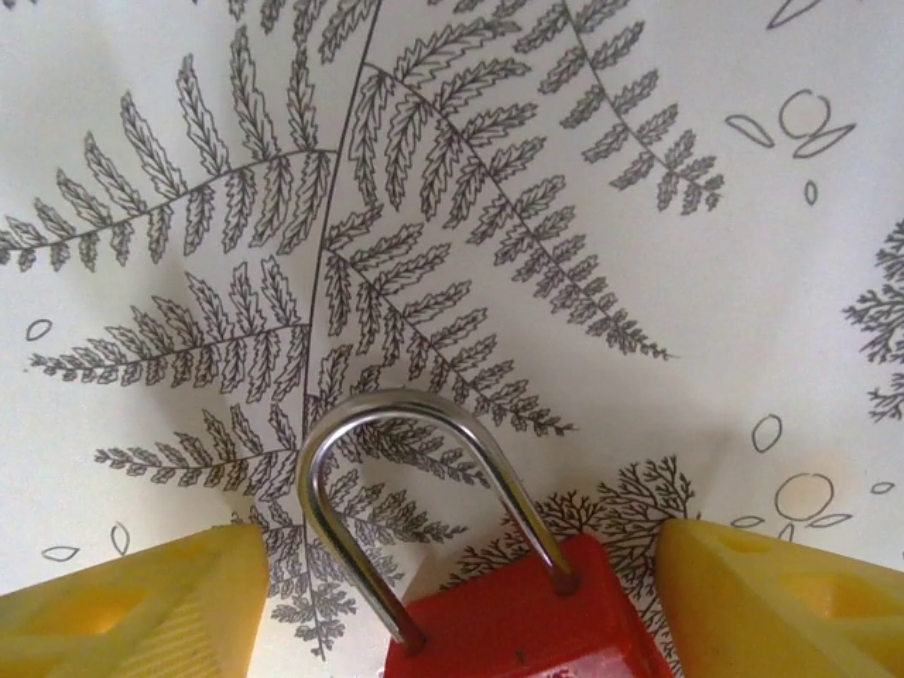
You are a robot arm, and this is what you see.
Which is safer from a crop that removes the bottom part of the photo, the padlock at (554, 615) or the silver shackle at (375, 406)? The silver shackle.
In a horizontally mirrored copy of this shot, the silver shackle at (375, 406) sits on which side of the padlock at (554, 615), left or right? Right.
Scanning this photo from bottom to top, which do you reach first, the silver shackle at (375, 406) or the padlock at (554, 615)? The padlock.
Reading the image from its left edge, does the padlock at (554, 615) come later than the silver shackle at (375, 406)? Yes.
